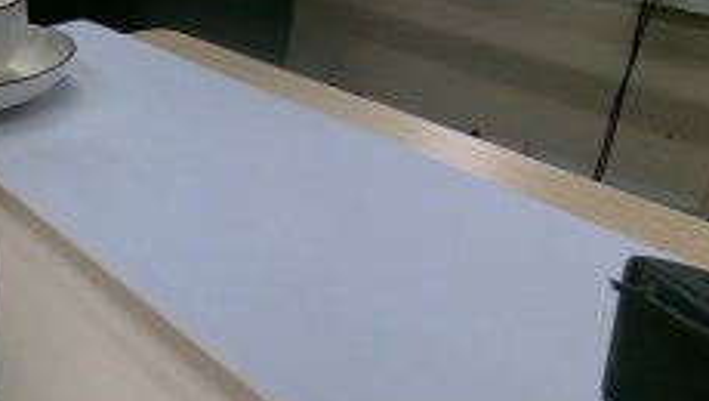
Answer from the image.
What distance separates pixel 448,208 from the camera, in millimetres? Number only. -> 390
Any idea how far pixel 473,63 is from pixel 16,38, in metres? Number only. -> 1.350
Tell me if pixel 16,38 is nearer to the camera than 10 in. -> no
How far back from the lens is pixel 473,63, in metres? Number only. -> 1.670
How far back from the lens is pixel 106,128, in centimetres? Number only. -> 43.4
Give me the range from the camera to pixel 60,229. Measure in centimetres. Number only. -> 29.2
